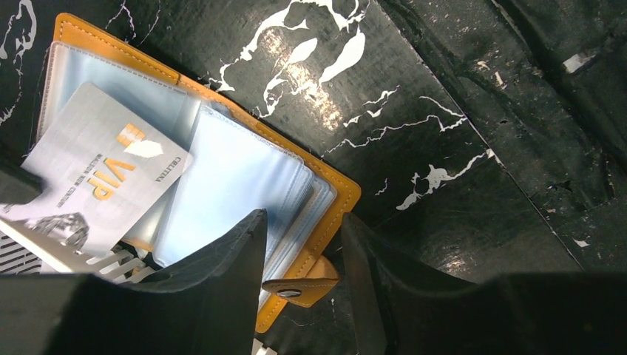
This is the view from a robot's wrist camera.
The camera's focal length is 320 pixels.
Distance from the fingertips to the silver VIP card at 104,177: 9.5 centimeters.
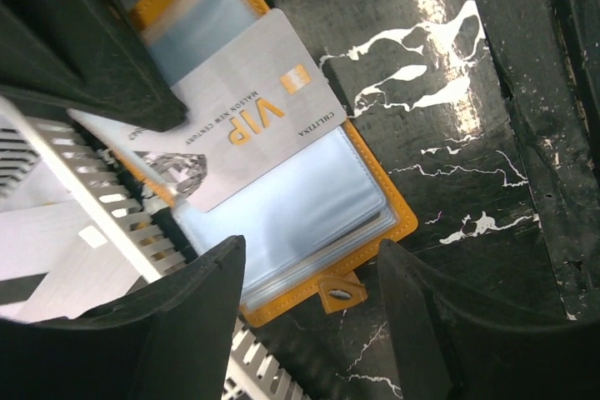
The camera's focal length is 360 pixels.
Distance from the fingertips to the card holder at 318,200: 2.8 centimeters.
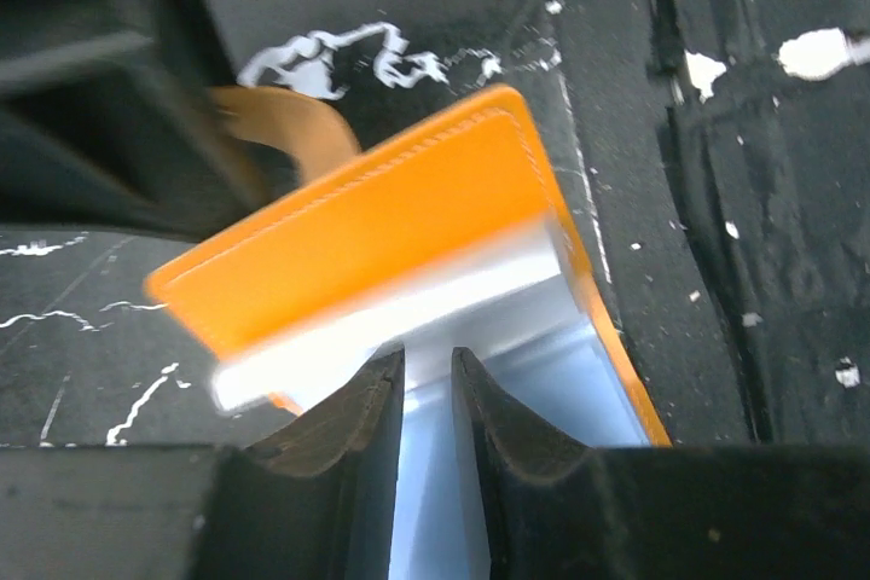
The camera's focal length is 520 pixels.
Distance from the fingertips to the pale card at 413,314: 1.6 centimeters.
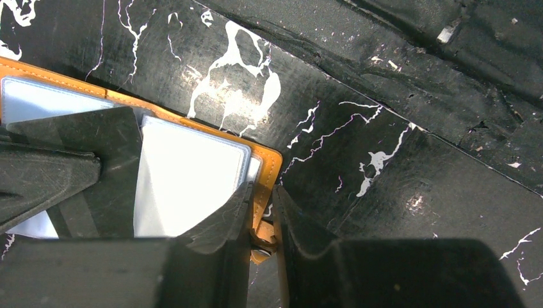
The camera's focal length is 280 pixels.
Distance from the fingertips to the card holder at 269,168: 1.2 centimeters.
